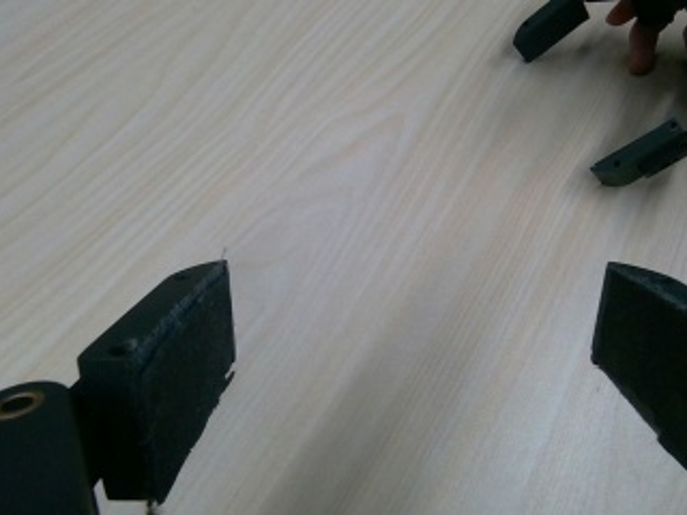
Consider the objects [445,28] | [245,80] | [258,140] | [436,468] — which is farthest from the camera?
[445,28]

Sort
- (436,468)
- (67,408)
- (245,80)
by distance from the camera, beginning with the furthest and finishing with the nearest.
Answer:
(245,80) > (436,468) > (67,408)

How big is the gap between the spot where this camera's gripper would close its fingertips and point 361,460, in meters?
0.09

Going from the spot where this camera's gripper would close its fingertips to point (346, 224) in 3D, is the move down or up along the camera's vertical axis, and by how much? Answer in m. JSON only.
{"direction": "up", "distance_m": 0.023}

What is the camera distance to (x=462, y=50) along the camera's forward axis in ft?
0.91

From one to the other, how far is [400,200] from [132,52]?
18.1cm

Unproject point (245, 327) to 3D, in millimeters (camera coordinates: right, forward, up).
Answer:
(-40, 198, -29)

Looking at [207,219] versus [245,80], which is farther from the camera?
[245,80]

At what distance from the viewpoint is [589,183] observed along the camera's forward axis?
9.08 inches

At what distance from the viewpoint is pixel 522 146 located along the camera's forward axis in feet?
0.80

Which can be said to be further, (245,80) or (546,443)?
(245,80)

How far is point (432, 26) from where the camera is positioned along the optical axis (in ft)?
0.95

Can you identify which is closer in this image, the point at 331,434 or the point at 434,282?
the point at 331,434

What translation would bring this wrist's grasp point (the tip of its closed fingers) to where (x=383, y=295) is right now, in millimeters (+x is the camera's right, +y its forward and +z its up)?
(1, 91, -9)

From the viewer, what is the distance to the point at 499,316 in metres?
0.20

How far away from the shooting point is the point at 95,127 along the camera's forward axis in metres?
0.25

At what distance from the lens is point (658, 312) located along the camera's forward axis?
77mm

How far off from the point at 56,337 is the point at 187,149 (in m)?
0.11

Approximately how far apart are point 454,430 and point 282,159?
15.1cm

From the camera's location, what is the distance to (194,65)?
271mm

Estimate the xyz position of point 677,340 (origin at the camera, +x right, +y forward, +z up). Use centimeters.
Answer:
(5.5, 7.2, -1.4)

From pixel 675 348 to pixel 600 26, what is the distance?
0.960 feet

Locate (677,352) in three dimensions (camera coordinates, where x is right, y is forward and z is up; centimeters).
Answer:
(5.5, 7.2, -1.6)

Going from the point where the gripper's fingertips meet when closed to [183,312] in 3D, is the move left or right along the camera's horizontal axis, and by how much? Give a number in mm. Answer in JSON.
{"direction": "left", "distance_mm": 44}

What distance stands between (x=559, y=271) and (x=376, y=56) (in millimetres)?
163

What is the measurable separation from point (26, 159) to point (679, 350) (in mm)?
276

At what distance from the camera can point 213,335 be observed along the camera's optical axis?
0.291 ft
